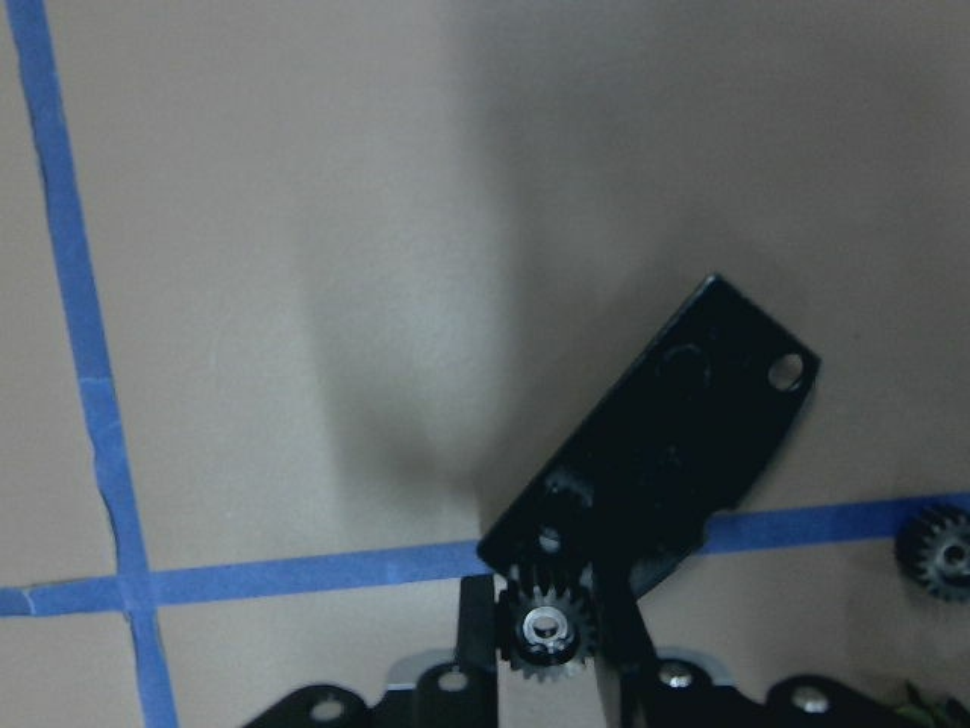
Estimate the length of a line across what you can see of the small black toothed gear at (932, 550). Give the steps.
Actual size ≈ 2.2 cm
Opposite edges: (932, 505), (932, 595)
Size in pixels = 595 - 505 = 90 px
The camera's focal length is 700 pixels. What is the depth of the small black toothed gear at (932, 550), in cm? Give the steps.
Depth = focal length · actual size / size in pixels = 700 · 2.2 / 90 = 17.1 cm
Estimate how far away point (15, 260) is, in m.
0.18
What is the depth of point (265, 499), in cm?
18.8
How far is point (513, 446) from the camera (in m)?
0.18
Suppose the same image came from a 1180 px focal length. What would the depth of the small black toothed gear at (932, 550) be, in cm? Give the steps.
Depth = focal length · actual size / size in pixels = 1180 · 2.2 / 90 = 28.8 cm
